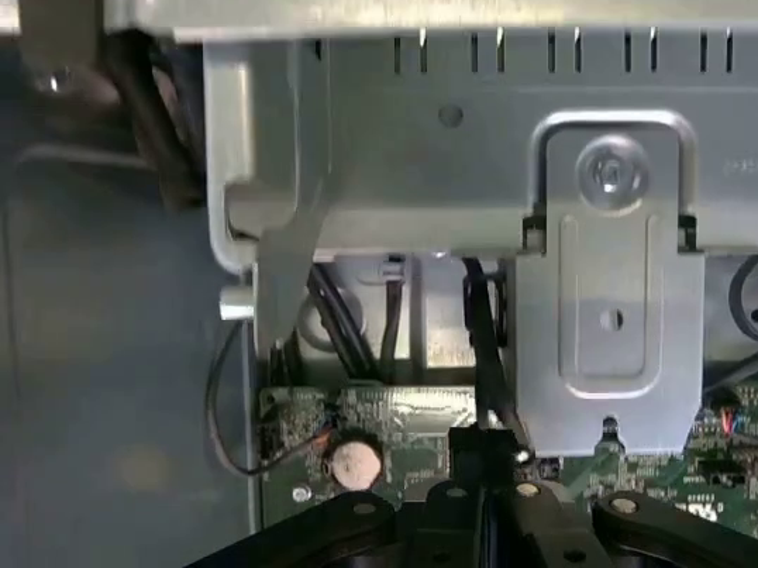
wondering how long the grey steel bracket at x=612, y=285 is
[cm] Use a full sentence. The real-world length of the grey steel bracket at x=612, y=285 comes to approximately 7.9 cm.
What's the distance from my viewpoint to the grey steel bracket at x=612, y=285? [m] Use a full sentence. In this image, the depth of the grey steel bracket at x=612, y=285 is roughly 0.143 m.
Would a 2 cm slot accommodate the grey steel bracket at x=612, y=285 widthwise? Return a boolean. False
